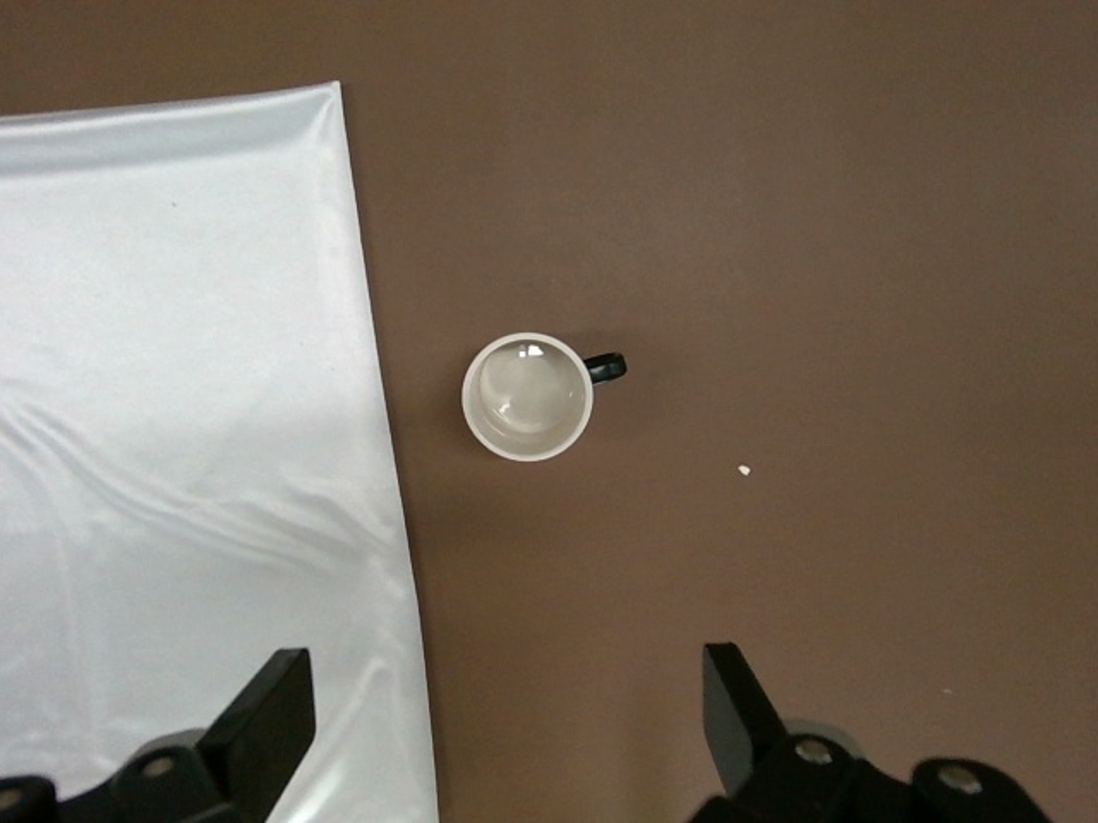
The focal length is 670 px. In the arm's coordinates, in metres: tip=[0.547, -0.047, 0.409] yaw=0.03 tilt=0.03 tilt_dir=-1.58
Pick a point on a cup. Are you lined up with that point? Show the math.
Cup: pixel (527, 393)
Going straight down, the gripper lands at: (536, 417)
Offset right in the image: about -0.007 m
Offset up in the image: about 0.020 m
Image right, in the arm's axes = (cos(yaw), sin(yaw)) = (cos(0.03), sin(0.03)) = (1.000, 0.030)
Image up, in the arm's axes = (-sin(yaw), cos(yaw)) = (-0.030, 1.000)
Move = offset right * image right + offset up * image up = -0.007 * (1.000, 0.030) + 0.020 * (-0.030, 1.000) = (-0.008, 0.020) m
Goal = tip + move = (0.547, -0.047) + (-0.008, 0.020) = (0.539, -0.027) m
Distance to move = sqrt((-0.008)^2 + 0.020^2) = 0.022 m
Lined up (within 0.02 m)? 0.022 >= 0.02, so no
